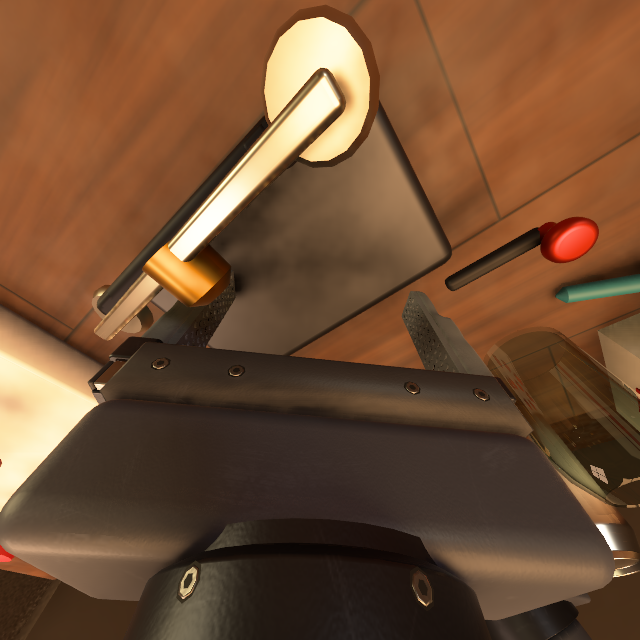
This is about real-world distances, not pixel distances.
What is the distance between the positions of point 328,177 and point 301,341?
0.351 ft

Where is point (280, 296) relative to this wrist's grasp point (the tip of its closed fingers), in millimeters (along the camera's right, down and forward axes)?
(-27, 1, 2)

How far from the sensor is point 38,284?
19.4 centimetres

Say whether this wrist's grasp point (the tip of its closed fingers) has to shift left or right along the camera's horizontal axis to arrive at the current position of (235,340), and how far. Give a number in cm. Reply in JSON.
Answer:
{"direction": "left", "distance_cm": 6.4}

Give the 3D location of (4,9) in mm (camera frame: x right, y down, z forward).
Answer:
(-143, -141, 114)

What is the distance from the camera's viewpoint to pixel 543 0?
109 mm

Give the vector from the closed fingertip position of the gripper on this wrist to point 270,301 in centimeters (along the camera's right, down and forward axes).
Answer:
(-3.4, 0.4, 0.4)

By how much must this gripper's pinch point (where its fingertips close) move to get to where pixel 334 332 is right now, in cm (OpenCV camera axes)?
(1.1, 2.7, 4.9)

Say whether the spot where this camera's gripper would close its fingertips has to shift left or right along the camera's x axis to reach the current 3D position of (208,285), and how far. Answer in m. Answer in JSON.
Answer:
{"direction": "left", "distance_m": 0.038}

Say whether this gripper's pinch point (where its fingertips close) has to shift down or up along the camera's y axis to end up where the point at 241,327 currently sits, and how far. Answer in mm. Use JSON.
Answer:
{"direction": "down", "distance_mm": 22}

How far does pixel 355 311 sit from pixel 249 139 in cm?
11.6

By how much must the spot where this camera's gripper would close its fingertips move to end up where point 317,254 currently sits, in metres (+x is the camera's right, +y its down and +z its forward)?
(-0.002, -0.022, -0.015)

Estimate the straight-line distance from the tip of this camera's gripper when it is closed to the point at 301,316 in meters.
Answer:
0.022

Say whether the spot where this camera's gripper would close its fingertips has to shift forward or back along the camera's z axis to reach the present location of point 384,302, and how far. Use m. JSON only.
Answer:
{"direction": "forward", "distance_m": 0.032}

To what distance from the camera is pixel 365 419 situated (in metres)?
0.065

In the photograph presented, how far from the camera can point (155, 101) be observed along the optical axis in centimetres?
13.1

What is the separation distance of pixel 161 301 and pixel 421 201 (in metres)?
0.171

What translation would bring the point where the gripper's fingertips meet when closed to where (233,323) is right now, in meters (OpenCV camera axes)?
(-0.062, 0.019, 0.015)

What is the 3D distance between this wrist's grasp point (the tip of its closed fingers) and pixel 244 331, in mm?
64

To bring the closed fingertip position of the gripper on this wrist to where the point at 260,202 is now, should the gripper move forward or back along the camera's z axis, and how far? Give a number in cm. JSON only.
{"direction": "back", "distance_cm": 3.0}
